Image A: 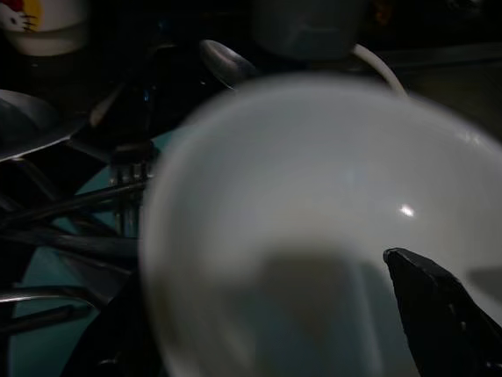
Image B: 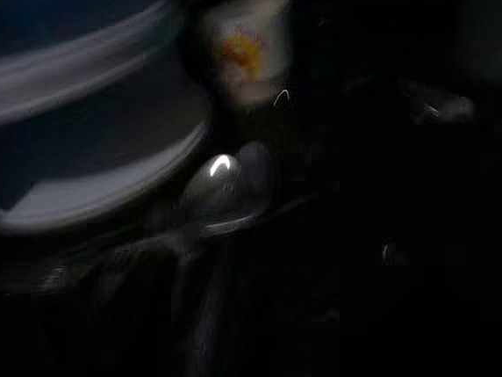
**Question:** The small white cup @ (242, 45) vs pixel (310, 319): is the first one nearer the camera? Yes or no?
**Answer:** No

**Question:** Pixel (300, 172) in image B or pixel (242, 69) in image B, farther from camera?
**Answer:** Pixel (242, 69) in image B, I'd say.

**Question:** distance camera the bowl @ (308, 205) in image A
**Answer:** About 14.8 cm.

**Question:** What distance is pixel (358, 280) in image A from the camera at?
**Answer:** Depth: 13.5 cm.

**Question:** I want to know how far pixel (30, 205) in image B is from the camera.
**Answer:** Roughly 27.2 cm.

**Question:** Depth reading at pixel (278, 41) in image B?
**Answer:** Roughly 33.4 cm from the viewpoint.

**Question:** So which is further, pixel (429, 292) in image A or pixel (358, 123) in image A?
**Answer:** Pixel (358, 123) in image A sits farther back.

